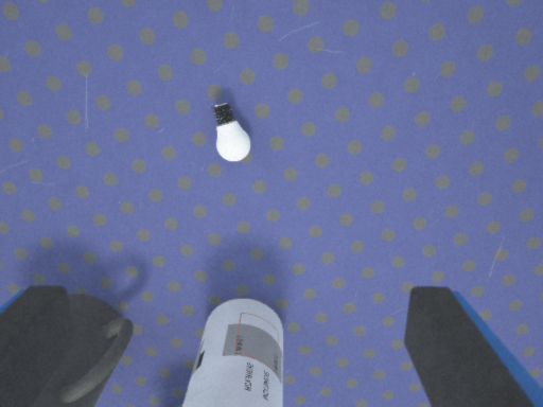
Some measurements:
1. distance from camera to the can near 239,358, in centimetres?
about 27.1cm
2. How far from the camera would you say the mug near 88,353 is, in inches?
about 11.8in
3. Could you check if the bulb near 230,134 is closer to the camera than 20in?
yes
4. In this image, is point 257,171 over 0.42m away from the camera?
no
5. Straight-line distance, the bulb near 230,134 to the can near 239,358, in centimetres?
about 15.0cm
